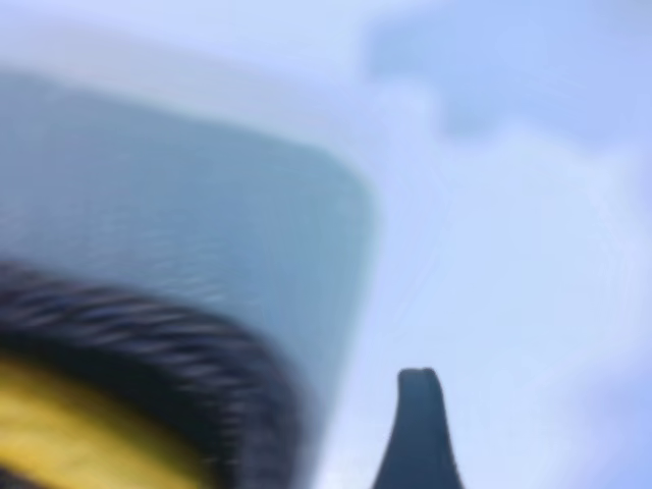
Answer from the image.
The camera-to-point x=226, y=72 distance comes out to 9 inches.
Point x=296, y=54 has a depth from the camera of 9 inches.
